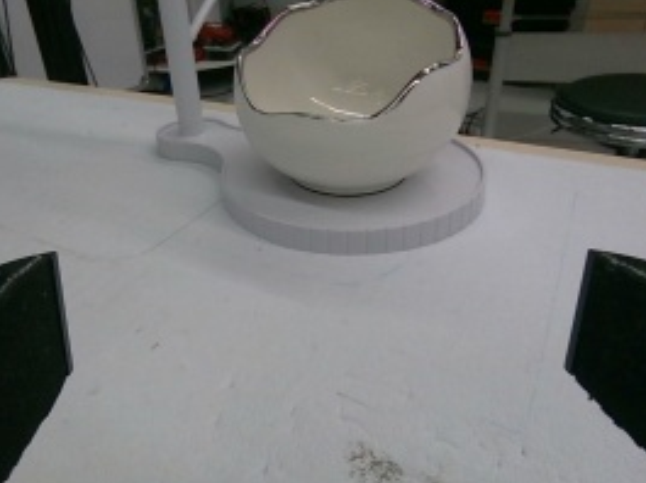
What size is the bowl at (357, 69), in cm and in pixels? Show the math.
True span ≈ 12.6 cm
Edge pixels: (249, 142), (461, 36)
Span in pixels = √((461 − 249)² + (142 − 36)²) = 237 px
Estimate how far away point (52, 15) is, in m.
1.264
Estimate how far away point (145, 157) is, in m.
0.424
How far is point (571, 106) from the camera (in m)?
0.986
